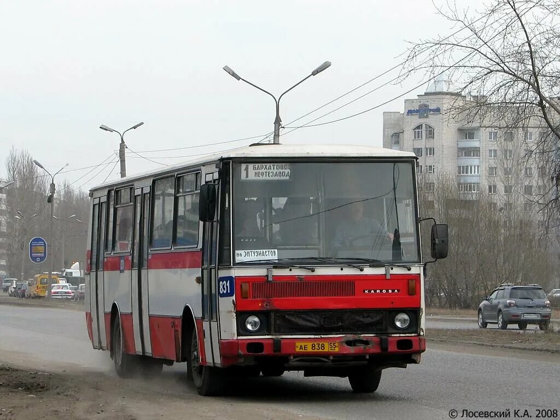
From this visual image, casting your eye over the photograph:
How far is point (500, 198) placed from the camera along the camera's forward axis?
218ft

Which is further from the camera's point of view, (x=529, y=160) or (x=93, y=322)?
(x=529, y=160)

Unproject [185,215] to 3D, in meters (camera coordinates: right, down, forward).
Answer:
(-1.18, 0.07, 12.72)

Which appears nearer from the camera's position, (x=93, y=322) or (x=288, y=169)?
(x=288, y=169)

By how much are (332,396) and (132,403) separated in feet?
8.29

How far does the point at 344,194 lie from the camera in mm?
11547

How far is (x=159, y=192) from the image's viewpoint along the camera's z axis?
13.8 metres

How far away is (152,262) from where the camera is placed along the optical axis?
13758 mm

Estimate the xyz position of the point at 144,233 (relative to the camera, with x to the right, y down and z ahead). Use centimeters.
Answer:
(-189, 33, 1421)

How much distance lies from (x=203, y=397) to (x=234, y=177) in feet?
8.49

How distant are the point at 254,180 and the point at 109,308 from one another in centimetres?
562

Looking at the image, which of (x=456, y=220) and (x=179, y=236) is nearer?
(x=179, y=236)

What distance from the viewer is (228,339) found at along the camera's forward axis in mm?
11039

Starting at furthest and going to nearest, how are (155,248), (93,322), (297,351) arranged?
(93,322) > (155,248) > (297,351)

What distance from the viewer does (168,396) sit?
1188cm

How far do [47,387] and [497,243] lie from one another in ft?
137

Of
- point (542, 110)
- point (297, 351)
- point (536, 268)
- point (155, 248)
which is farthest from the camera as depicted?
point (536, 268)

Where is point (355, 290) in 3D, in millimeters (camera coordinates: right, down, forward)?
(823, 877, 11164)

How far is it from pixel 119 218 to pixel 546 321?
670 inches

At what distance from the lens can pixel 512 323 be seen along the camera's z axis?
31.1 m

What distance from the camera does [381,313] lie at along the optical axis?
11.3 m

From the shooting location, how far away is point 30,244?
5066 centimetres

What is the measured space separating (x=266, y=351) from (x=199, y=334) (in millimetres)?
1265
